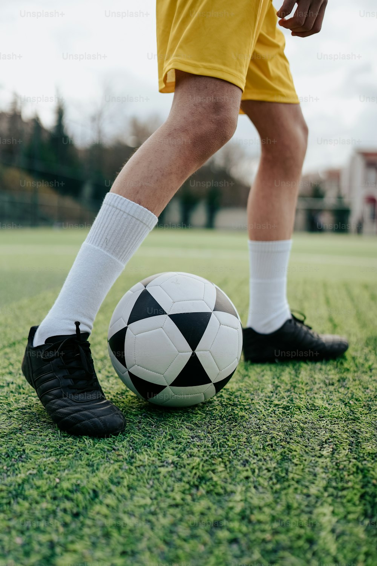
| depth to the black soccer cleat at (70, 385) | 101.0 cm |
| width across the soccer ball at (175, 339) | 22.4 cm |
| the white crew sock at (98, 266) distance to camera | 101.8 cm |
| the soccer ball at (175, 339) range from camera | 105.3 cm |
